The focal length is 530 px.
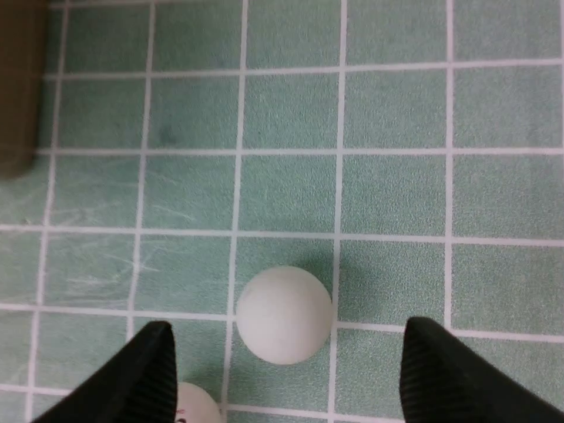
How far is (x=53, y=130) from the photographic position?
0.27m

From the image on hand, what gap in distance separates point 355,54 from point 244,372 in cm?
15.5

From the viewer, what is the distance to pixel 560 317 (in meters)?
0.22

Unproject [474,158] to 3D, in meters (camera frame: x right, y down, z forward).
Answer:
(0.084, -0.023, 0.237)

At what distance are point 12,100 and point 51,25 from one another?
6.1 centimetres

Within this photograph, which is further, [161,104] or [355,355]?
[161,104]

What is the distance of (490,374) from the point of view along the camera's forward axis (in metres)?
0.09

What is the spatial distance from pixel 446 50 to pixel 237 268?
13.7cm

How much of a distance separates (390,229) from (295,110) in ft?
0.23

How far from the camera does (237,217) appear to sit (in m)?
0.25

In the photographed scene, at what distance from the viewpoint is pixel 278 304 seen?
0.676ft

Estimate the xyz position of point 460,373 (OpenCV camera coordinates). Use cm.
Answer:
(3.0, 2.7, 8.9)

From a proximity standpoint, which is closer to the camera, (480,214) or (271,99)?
(480,214)

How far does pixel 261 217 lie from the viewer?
0.814 feet

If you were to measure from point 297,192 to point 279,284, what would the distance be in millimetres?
54

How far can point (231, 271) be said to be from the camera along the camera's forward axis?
0.809 ft

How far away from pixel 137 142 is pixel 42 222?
0.205ft

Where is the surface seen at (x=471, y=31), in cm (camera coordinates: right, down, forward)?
(8.5, -8.1, 24.5)

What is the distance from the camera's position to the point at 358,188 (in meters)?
0.24

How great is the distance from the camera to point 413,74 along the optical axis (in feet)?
0.81
